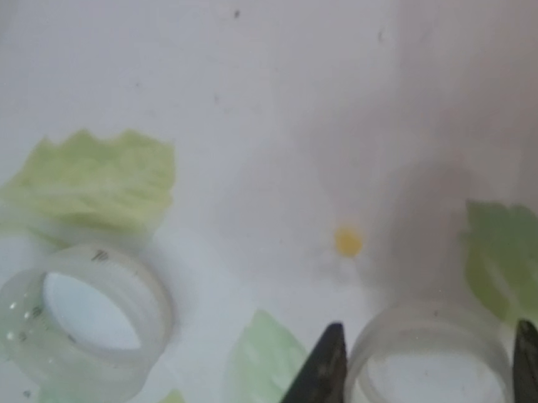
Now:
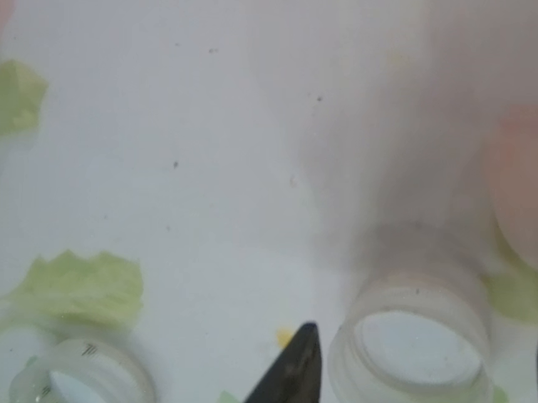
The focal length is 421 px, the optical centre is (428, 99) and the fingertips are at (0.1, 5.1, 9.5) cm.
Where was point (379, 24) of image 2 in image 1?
out of view
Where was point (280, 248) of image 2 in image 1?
[354, 122]
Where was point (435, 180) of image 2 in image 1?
out of view
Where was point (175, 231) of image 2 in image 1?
[225, 102]
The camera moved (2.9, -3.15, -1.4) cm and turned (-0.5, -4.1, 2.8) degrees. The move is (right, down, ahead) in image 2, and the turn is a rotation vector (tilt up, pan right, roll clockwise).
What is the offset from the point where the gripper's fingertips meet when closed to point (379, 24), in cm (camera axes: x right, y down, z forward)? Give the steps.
In image 1: out of view, so can't triangulate
Depth: about 8.8 cm
Right of the camera: about -1.0 cm
Down from the camera: about -1.4 cm
Offset = (right, down, depth) - fingertips = (-1.0, -1.4, 8.8) - (0.1, 5.1, 9.5) = (-1.1, -6.5, -0.7) cm
Would the fingertips close on that exact spot? no
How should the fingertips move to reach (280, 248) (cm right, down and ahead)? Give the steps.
In image 1: (354, 122)
Lens distortion: small
Corrected for the turn = (354, 122) rotated by (0.5, 4.1, -2.8) degrees = (386, 121)
Shift in y = 121 - 248 = -127 px
Pixels from centre = 121 - 99 = 22 px
Depth = (focal length * move down - pixels from centre * move ahead) / shift = (421 * (-3.15) - 22 * (-1.4)) / (-127) = (-1326.15 - (-30.8)) / (-127) = -1295.35 / (-127) = 10.2 cm
Right of the camera: about -3.6 cm
Down from the camera: about 3.4 cm
Offset = (right, down, depth) - fingertips = (-3.6, 3.4, 10.2) - (0.1, 5.1, 9.5) = (-3.7, -1.7, 0.7) cm
Would the fingertips close on that exact spot? maybe
